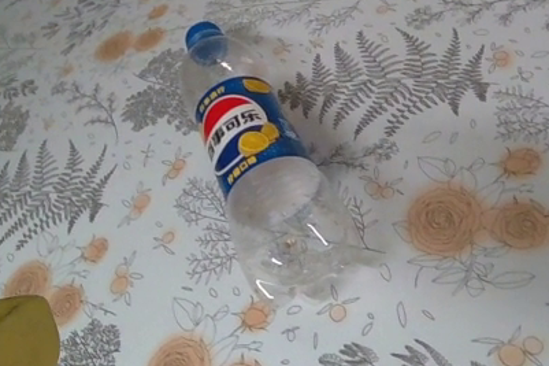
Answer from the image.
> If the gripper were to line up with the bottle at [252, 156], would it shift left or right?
left
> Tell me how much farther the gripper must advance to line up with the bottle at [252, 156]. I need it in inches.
approx. 7.4 inches
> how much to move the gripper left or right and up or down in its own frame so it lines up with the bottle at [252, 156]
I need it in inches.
left by 1.3 inches; down by 2.9 inches
